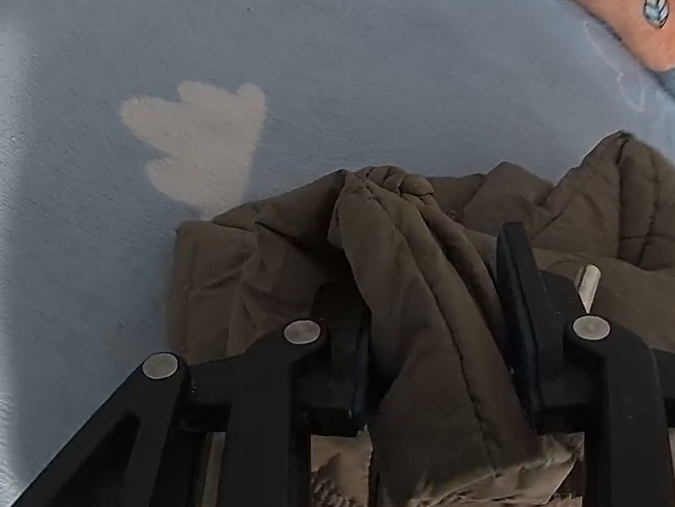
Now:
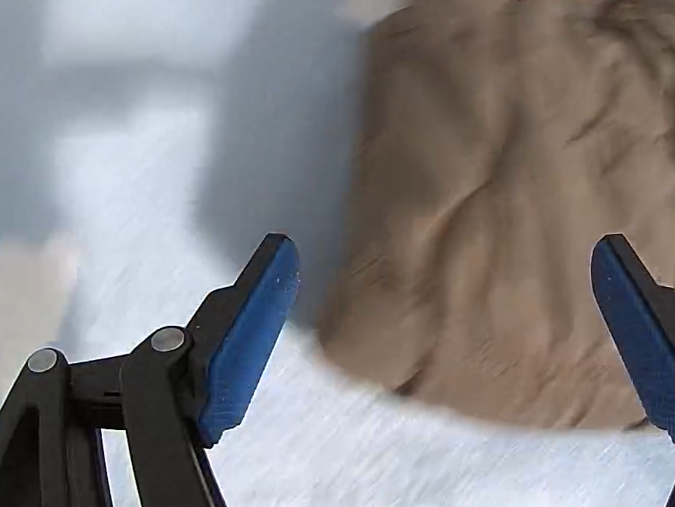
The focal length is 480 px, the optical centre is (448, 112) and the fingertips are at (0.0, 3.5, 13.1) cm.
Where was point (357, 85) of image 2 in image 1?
[166, 307]
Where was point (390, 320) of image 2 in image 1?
out of view
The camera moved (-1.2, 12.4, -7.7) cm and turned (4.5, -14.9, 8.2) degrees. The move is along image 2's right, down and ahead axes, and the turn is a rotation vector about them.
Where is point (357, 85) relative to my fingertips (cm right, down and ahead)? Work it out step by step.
In image 1: (166, 307)
Lens distortion: too large to triangulate
Estimated depth: about 26.9 cm
Right of the camera = (x - centre x) * depth / focal length = (357 - 448) * 26.9 / 480 = -5.1 cm
Down from the camera = (y - centre y) * depth / focal length = (85 - 112) * 26.9 / 480 = -1.5 cm
Offset = (right, down, depth) - fingertips = (-5.1, -1.5, 26.9) - (0.0, 3.5, 13.1) = (-5.1, -5.0, 13.8) cm
Would closing now pinch that exact spot? no
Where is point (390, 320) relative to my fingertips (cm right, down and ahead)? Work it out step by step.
In image 1: out of view, so can't triangulate
Estimated depth: about 14.6 cm
Right of the camera: about -1.9 cm
Down from the camera: about 6.8 cm
Offset = (right, down, depth) - fingertips = (-1.9, 6.8, 14.6) - (0.0, 3.5, 13.1) = (-1.9, 3.3, 1.5) cm
Would closing now pinch that exact spot? no
